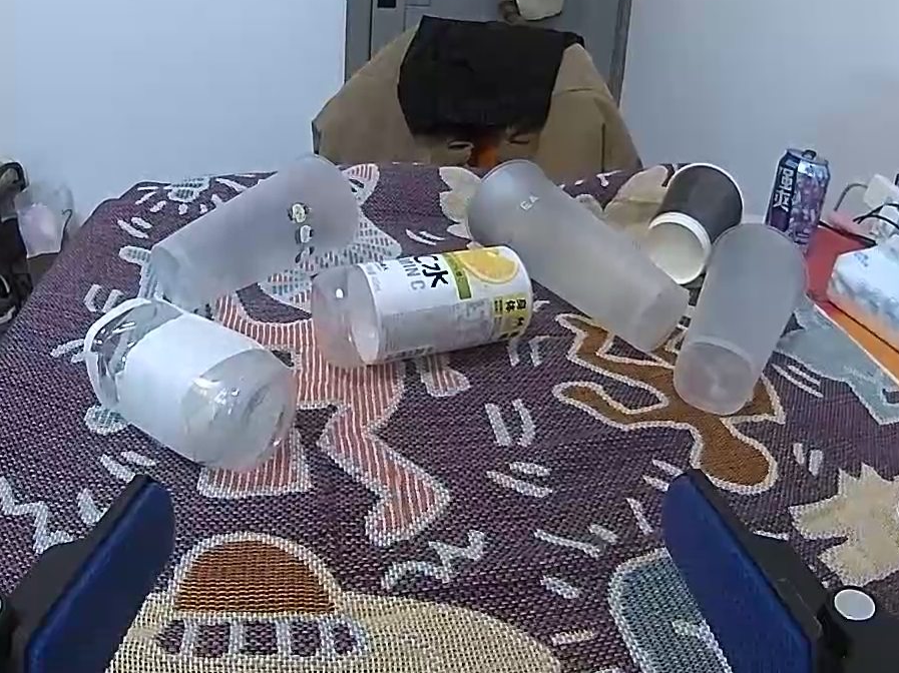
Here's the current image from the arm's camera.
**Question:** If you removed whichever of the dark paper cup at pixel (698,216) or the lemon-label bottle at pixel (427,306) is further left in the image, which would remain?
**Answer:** the dark paper cup

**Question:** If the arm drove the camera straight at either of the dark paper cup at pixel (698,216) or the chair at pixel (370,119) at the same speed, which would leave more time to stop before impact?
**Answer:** the chair

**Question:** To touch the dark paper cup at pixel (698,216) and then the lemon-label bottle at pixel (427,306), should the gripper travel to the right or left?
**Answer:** left

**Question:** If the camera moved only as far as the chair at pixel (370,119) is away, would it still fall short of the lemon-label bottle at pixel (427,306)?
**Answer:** no

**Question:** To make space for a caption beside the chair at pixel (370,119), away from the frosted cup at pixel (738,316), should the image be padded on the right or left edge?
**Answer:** left

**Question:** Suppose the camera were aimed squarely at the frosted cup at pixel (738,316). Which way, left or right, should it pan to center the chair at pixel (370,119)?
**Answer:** left

